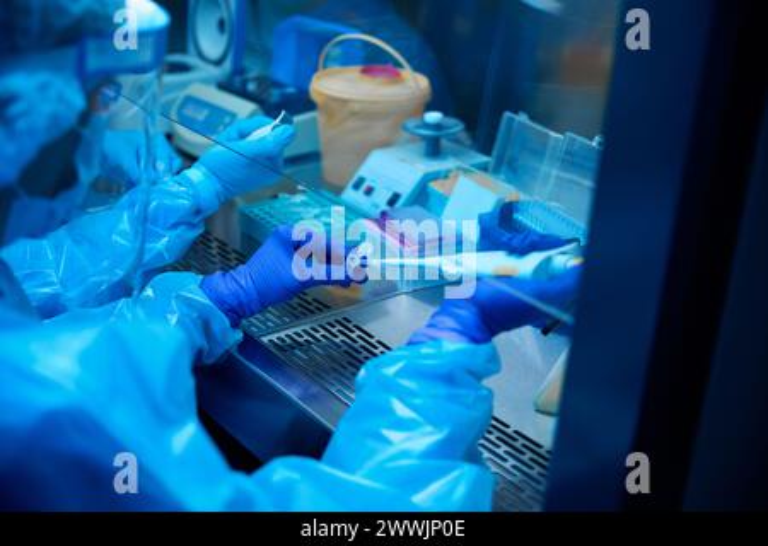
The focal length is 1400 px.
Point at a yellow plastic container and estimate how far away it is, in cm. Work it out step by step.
Pixel: (362, 108)
Edges: (323, 176), (396, 52)
Span in the image = sqrt((396 - 323)^2 + (176 - 52)^2) = 144 px
True span: about 21.0 cm
Depth = focal length * true span / span in the image = 1400 * 21.0 / 144 = 204.2 cm
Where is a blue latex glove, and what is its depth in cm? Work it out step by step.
Pixel: (502, 292)
Edges: (410, 342), (558, 238)
Span in the image = sqrt((558 - 410)^2 + (342 - 238)^2) = 181 px
True span: about 18.6 cm
Depth = focal length * true span / span in the image = 1400 * 18.6 / 181 = 143.9 cm
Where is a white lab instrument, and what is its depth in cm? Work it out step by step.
Pixel: (492, 263)
Edges: (366, 265), (582, 261)
Span in the image = sqrt((582 - 366)^2 + (265 - 261)^2) = 216 px
True span: about 21.8 cm
Depth = focal length * true span / span in the image = 1400 * 21.8 / 216 = 141.3 cm
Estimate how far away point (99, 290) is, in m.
1.71
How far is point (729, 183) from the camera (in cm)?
126.7
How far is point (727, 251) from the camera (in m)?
1.30
